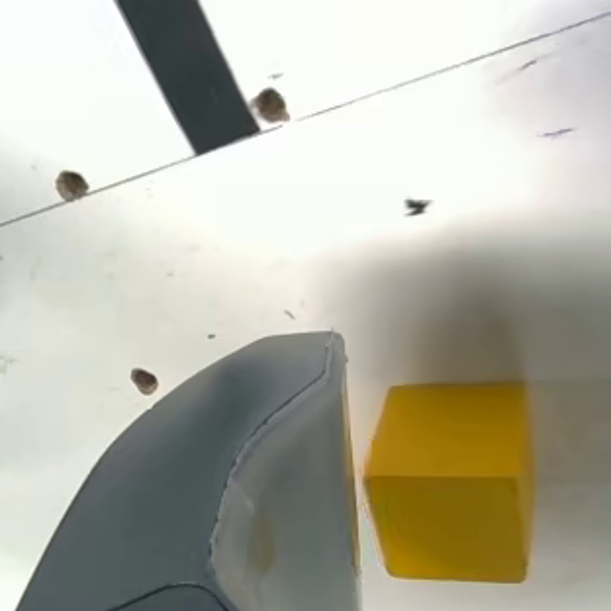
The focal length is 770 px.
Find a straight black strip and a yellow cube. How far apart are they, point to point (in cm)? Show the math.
Straight black strip: pixel (169, 38), depth ≈ 18.0 cm
Yellow cube: pixel (451, 478), depth ≈ 19.3 cm
Offset in the image plane ≈ 12.6 cm
Depth offset = 19.3 − 18.0 = 1.3 cm
Distance = √(offset in the image plane² + depth offset²) = √(12.6² + 1.3²) = 12.7 cm
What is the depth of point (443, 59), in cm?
16.9
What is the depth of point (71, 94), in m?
0.195
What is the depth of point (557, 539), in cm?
25.1
